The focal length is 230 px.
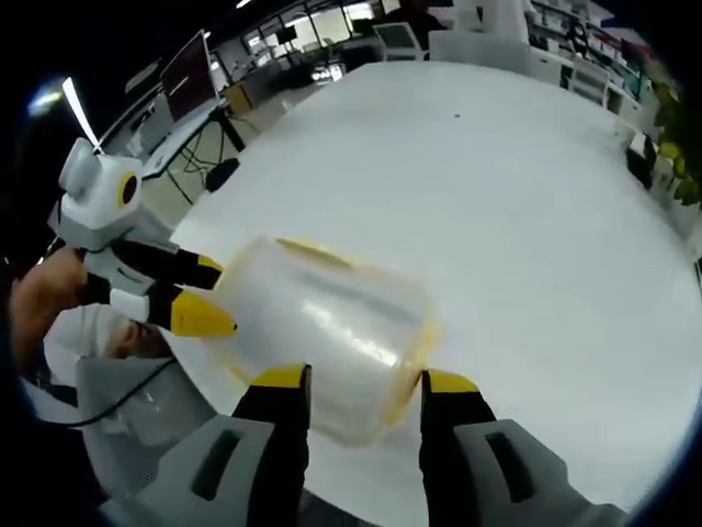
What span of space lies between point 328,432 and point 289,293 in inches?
5.71

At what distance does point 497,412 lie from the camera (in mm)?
139

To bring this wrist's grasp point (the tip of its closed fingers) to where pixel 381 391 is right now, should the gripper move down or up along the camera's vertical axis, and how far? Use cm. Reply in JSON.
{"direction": "down", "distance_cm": 4.9}

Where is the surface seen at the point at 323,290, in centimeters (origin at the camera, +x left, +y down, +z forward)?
(3.7, 2.4, 23.2)

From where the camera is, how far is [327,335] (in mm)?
207

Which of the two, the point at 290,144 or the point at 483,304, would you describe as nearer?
the point at 483,304

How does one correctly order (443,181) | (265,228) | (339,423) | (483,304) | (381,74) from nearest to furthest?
(339,423)
(483,304)
(443,181)
(265,228)
(381,74)

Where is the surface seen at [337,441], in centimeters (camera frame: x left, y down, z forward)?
(2.0, 15.3, 16.1)

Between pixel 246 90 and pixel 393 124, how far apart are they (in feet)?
15.58

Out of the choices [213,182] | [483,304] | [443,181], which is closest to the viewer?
[483,304]

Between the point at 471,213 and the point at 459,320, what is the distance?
0.12 m

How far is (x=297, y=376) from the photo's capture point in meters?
0.10

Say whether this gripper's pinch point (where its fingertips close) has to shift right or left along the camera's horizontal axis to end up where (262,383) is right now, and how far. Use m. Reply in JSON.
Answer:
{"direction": "left", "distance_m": 0.053}

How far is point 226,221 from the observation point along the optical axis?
1.149 ft

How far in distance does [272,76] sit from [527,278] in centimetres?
534.5

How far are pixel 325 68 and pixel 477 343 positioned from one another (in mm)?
5102

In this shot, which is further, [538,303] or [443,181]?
[443,181]

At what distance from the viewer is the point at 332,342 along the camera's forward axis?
203 millimetres

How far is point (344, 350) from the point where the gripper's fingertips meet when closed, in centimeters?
7.6

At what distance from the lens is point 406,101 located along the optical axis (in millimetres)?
422

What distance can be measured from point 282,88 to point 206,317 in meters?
5.34

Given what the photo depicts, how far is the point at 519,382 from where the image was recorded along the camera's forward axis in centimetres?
14.5

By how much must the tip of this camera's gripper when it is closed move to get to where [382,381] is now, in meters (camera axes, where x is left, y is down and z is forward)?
(-0.007, 0.041, 0.050)

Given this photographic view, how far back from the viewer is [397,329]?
198mm

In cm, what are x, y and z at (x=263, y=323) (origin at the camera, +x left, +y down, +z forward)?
(10.2, 6.0, 22.6)

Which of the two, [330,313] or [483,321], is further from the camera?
[330,313]

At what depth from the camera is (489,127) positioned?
31.4cm
